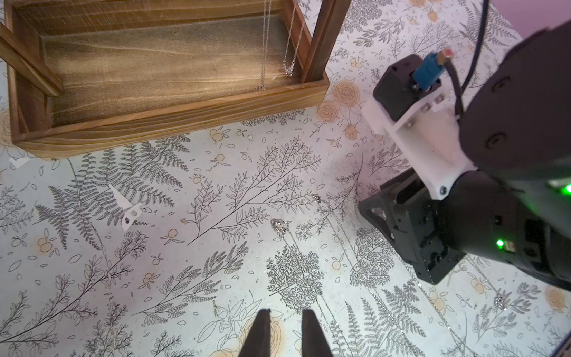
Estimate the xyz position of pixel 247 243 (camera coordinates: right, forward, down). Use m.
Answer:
(-0.039, 0.234, 0.062)

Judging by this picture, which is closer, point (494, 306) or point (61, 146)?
point (61, 146)

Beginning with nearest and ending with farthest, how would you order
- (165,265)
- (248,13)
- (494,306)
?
(165,265) < (494,306) < (248,13)

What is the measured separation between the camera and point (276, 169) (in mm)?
260

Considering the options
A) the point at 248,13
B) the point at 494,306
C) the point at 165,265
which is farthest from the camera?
the point at 248,13

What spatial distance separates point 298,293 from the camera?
22.5 centimetres

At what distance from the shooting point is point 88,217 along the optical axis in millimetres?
225

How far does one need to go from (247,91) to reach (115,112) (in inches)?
5.62

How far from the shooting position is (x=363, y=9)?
363 mm

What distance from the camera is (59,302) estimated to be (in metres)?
0.202

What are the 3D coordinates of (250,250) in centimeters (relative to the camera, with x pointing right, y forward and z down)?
(-3.5, 23.2, 6.8)

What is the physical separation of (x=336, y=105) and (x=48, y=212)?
319 mm

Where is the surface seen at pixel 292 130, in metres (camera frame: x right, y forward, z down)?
(0.009, 0.282, -0.053)

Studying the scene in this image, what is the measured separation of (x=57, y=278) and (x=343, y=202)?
0.276 metres

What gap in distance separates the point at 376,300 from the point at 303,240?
0.094m

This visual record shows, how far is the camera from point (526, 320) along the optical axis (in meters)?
0.248

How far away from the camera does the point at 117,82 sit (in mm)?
267

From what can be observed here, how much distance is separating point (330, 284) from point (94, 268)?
220mm

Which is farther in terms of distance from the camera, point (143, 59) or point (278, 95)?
point (143, 59)

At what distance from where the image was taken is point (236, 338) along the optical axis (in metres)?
0.208

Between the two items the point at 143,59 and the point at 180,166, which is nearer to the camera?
the point at 180,166

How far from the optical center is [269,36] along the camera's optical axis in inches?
12.46

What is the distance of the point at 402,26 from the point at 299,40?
0.620 feet
